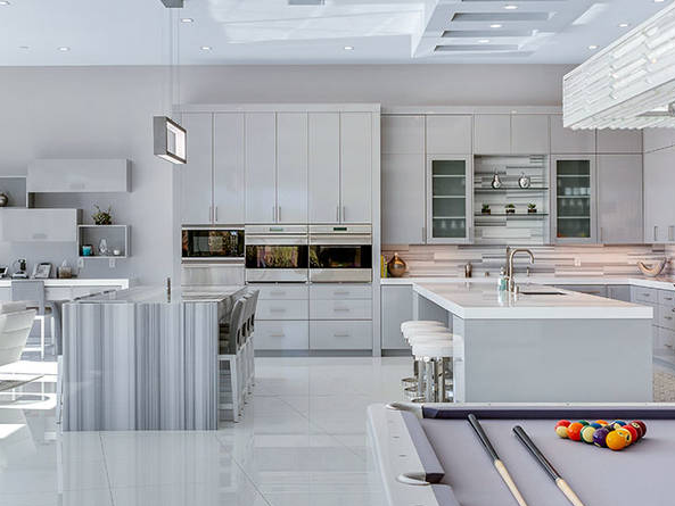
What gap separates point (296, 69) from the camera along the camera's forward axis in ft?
28.7

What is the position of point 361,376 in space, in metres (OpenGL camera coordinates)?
(0.21, -1.10, -7.21)

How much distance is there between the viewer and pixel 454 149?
8483 mm

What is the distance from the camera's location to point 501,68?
8796mm

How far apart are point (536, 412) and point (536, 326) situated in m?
2.01

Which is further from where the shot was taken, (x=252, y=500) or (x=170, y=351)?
(x=170, y=351)

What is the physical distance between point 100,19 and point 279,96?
241 cm

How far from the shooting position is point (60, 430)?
5.26m

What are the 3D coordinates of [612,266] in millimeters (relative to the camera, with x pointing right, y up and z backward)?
(3021, -146, -8886)

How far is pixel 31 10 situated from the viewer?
6.50 m

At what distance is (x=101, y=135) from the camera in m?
8.76

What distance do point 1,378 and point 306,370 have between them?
274 centimetres

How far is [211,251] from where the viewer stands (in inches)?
328

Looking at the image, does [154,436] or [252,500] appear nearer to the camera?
[252,500]

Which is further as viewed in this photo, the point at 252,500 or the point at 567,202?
the point at 567,202

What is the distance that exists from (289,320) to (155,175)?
219 cm

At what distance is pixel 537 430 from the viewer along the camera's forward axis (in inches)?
99.8

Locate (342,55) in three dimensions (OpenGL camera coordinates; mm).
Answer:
(46, 2052, -8256)

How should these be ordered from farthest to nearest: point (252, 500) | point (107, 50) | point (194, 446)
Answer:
point (107, 50), point (194, 446), point (252, 500)

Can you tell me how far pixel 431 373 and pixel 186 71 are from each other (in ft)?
15.6

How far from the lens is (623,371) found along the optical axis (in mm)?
4650

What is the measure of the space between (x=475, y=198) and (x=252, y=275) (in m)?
2.54

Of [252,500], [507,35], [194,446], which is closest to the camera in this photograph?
[252,500]
